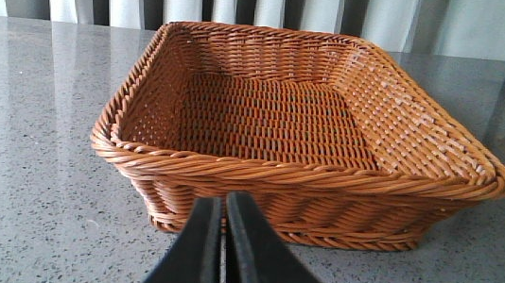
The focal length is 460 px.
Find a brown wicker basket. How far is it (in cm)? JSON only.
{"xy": [308, 121], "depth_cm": 45.4}
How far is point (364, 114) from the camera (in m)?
0.450
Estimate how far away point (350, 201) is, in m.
0.263
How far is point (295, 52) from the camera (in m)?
0.545
